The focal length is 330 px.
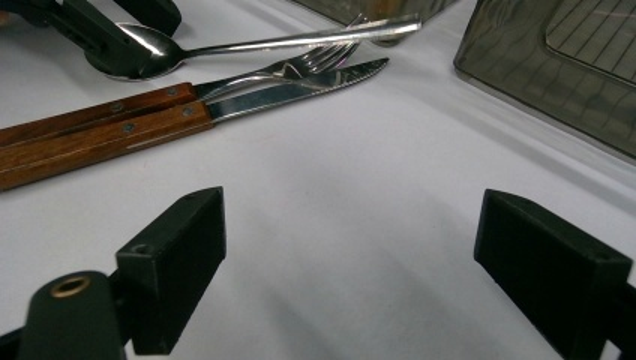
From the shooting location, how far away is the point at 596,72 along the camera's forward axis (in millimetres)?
139

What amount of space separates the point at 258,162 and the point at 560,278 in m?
0.117

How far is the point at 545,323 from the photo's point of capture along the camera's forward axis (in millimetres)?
71

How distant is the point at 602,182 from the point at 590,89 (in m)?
0.042

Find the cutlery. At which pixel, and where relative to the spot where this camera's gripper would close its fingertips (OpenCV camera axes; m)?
(300,84), offset (-0.018, -0.060, 0.063)

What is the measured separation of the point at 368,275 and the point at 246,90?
0.381 feet

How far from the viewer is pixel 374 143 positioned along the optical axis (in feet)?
0.514

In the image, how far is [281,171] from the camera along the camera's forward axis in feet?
0.482

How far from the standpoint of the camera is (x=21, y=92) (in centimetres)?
18.0

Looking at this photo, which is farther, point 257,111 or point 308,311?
point 257,111

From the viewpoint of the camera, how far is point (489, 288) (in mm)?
117

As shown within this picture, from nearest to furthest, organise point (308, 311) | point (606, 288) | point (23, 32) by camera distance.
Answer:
point (606, 288)
point (308, 311)
point (23, 32)

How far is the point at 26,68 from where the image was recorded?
19.2 centimetres

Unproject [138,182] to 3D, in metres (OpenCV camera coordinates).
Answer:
(-0.079, 0.000, 0.144)

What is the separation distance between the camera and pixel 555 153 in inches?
6.05

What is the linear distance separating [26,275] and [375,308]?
0.423 feet

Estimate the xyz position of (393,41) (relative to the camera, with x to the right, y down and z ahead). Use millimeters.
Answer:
(48, -87, 201)
